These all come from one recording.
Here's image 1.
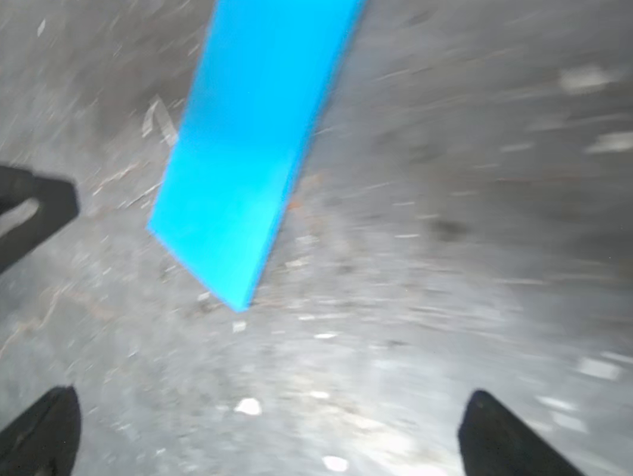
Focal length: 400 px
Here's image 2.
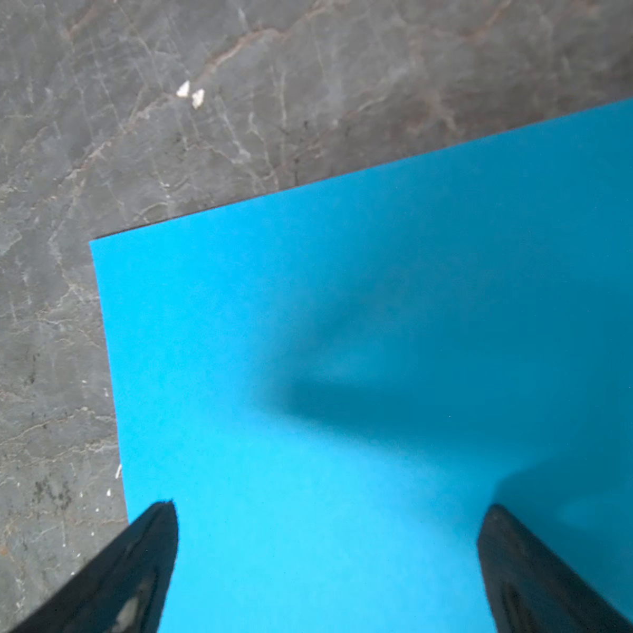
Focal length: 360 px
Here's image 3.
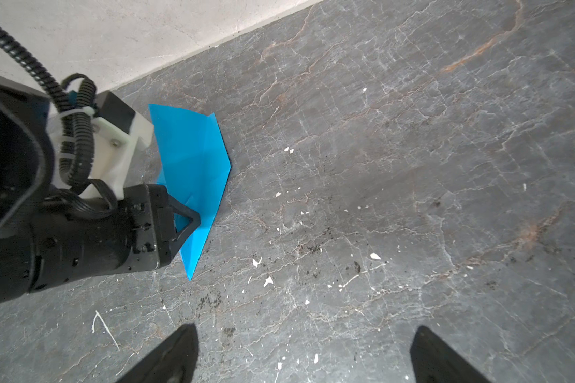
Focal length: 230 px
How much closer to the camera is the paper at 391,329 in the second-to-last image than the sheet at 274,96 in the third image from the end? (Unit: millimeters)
121 millimeters
